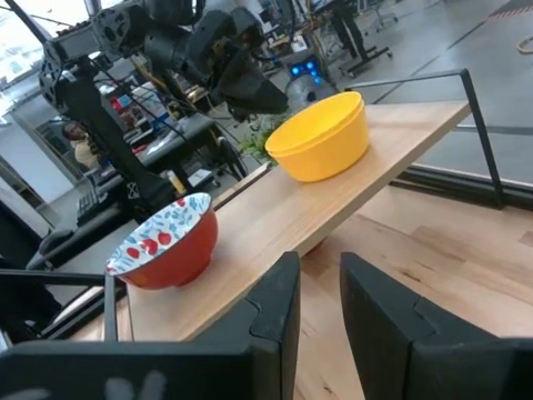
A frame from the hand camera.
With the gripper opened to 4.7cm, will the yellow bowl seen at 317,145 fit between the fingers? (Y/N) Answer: N
